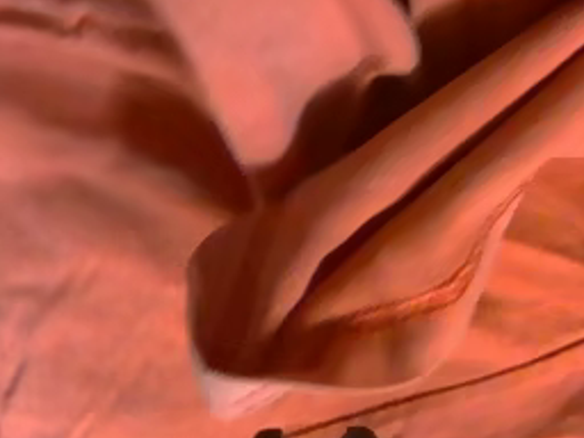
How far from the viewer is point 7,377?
0.203 meters

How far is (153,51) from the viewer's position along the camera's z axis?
0.565 ft

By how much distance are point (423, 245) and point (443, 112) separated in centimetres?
2.8

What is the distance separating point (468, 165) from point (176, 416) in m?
0.107

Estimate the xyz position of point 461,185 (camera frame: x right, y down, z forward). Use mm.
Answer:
(36, -7, 155)

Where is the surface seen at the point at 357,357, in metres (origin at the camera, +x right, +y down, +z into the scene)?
(0.015, 0.031, 0.167)

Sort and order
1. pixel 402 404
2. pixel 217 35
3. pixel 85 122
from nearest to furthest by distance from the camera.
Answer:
pixel 217 35 < pixel 85 122 < pixel 402 404

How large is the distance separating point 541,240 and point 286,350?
70mm

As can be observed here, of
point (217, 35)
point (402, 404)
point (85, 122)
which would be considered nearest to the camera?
point (217, 35)

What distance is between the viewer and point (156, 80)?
0.176 meters

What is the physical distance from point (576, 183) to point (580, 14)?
0.149ft

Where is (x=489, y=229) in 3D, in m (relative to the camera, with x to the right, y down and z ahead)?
(0.044, 0.002, 0.163)

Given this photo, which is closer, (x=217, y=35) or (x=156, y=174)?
(x=217, y=35)

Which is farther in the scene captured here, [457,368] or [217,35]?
[457,368]

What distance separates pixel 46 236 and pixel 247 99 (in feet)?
0.214

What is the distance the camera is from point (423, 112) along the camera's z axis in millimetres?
154

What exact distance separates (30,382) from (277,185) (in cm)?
9.0

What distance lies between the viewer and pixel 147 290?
0.628ft

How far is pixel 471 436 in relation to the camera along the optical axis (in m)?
0.200

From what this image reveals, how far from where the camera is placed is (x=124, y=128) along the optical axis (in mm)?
179

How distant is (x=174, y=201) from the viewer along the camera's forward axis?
0.597 ft

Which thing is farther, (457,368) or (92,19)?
(457,368)

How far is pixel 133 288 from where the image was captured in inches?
7.54
